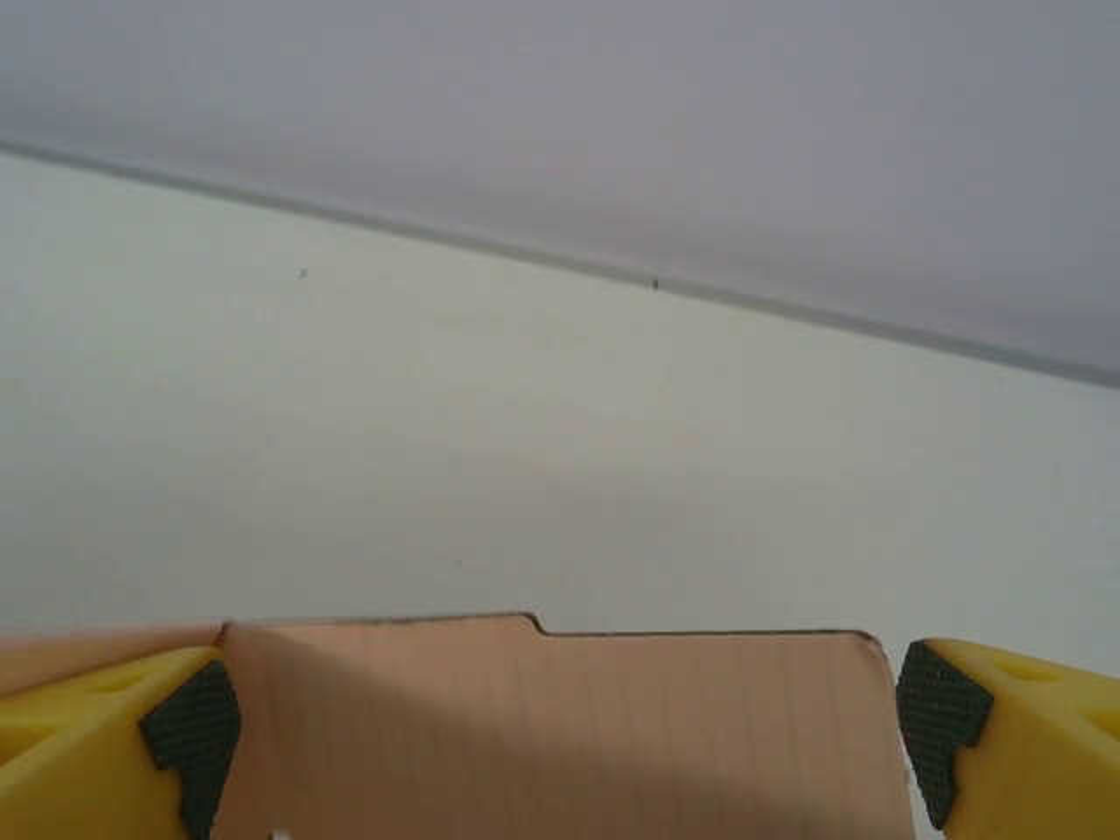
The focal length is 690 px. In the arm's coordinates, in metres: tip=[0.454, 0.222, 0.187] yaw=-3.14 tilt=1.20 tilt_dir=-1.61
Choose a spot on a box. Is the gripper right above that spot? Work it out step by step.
Box: at (487, 727)
Spot straight below the gripper: (571, 678)
Error right in the picture ≈ -0.012 m
Error up in the picture ≈ -0.005 m
Picture right, in the arm's axes = (cos(yaw), sin(yaw)) = (cos(-3.14), sin(-3.14)) = (-1.000, -0.002)
Picture up, in the arm's axes = (-sin(yaw), cos(yaw)) = (0.002, -1.000)
Move = error right * picture right + error up * picture up = -0.012 * (-1.000, -0.002) + (-0.005) * (0.002, -1.000) = (0.012, 0.005) m
New position = tip + move = (0.454, 0.222) + (0.012, 0.005) = (0.466, 0.227) m
Length of the move = sqrt(0.012^2 + 0.005^2) = 0.013 m
Lined up (within 0.02 m)? 0.013 < 0.02, so yes
